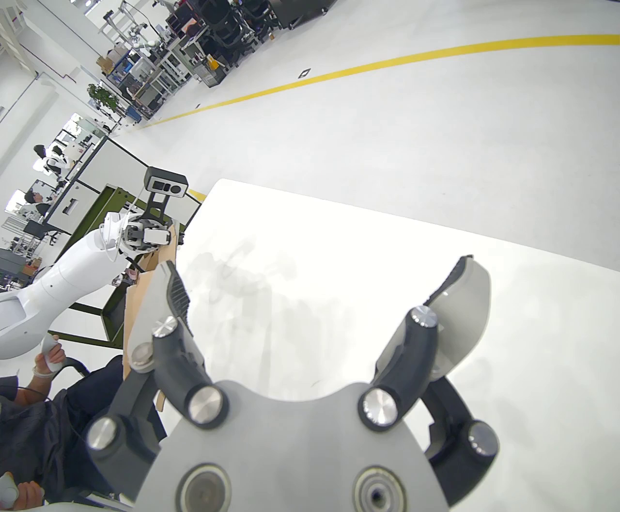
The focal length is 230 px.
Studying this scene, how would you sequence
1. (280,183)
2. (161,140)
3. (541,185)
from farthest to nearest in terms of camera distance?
(161,140), (280,183), (541,185)

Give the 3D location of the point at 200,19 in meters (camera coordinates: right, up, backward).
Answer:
(-1.453, 3.079, -2.955)

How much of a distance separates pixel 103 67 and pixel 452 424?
22.743 feet

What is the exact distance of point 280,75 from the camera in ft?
8.718

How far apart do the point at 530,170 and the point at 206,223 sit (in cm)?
127.0

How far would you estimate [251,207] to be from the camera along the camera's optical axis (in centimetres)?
63.9

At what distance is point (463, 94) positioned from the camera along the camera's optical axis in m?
1.238

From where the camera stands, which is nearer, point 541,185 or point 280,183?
point 541,185

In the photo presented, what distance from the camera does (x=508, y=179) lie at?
91.2 cm

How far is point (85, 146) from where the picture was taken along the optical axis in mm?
4348

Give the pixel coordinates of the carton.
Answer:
(134, 311)

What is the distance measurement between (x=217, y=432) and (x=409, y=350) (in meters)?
0.058

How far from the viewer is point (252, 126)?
238.2 centimetres

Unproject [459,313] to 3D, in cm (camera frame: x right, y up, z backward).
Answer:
(5.2, -2.4, -7.6)

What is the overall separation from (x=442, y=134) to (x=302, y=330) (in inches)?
51.47

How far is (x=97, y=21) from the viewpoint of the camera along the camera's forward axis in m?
3.983

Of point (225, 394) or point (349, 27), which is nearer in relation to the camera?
point (225, 394)

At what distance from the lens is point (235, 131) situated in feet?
8.274
